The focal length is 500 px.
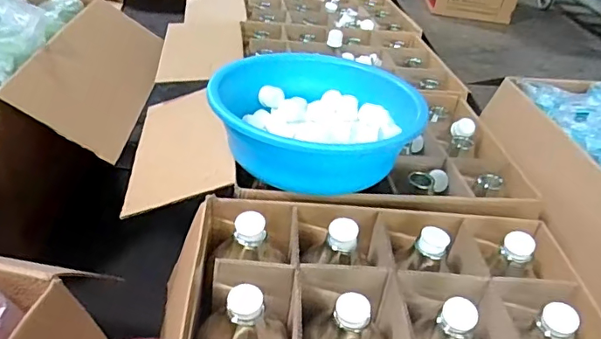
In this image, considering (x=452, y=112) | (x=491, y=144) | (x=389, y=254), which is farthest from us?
(x=452, y=112)

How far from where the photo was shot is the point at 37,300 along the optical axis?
1.870 ft

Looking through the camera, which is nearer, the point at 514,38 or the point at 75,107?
the point at 75,107

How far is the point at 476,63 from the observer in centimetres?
235.5

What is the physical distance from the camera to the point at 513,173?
1.045 meters

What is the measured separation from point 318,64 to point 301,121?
0.121 m

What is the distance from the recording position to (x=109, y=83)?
1140mm

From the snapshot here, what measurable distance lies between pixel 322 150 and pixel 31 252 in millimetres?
700

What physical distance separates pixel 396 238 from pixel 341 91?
13.21 inches

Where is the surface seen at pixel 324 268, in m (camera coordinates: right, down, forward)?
(0.036, 0.147, 0.748)

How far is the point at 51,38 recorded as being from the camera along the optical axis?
3.787 ft

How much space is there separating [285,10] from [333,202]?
1086mm

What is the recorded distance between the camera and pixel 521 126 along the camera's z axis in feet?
3.717

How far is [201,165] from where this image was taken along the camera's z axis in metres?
0.977

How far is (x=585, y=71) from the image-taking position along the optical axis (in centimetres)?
220.5

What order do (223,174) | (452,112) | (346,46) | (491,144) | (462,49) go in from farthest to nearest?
(462,49) > (346,46) > (452,112) > (491,144) > (223,174)

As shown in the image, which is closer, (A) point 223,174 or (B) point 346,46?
(A) point 223,174

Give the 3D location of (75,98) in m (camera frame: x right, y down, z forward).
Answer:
(-0.466, -0.147, 1.046)

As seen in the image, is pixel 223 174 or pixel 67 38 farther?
pixel 67 38

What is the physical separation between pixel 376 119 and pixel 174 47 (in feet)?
2.185

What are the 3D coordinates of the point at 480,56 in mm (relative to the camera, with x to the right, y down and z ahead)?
(864, -542, 2418)

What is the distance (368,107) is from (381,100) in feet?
0.099

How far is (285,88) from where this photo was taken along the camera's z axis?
1.030m
